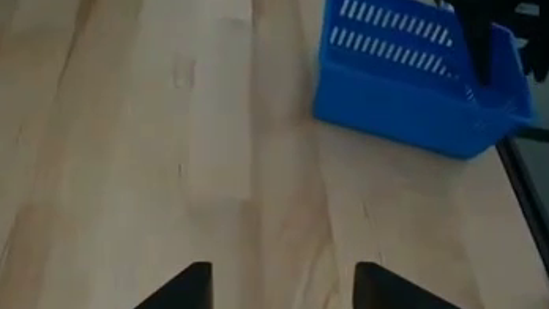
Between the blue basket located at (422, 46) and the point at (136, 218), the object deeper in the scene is the blue basket located at (422, 46).
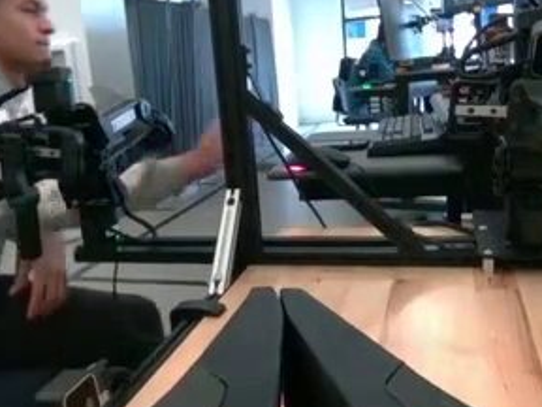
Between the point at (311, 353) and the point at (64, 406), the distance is 40.0 centimeters.
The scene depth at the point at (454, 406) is 6.6 centimeters.
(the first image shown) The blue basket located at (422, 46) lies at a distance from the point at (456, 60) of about 3.2 centimeters.
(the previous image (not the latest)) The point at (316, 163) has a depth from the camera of 35.6 centimeters.
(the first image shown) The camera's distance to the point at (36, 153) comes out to 30.2 centimeters.
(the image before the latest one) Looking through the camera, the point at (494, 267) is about 33.4 centimeters away.
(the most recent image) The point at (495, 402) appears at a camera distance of 48.0 centimeters.
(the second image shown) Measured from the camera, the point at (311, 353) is 8.1 centimeters away.
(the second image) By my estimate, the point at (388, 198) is 105.3 centimeters from the camera.
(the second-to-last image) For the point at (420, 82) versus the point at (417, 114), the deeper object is the point at (420, 82).
